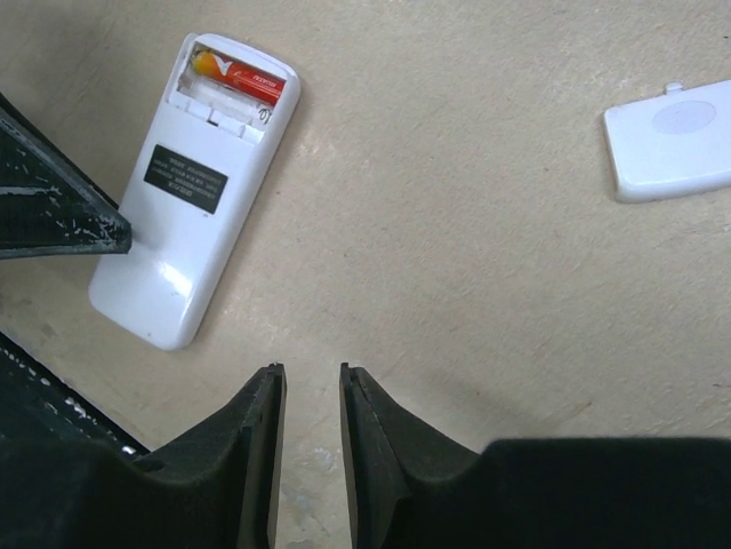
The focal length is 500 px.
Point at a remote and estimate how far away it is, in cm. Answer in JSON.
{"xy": [191, 217], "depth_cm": 20.9}
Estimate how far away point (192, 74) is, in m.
0.208
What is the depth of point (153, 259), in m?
0.216
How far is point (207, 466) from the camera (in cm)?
7.1
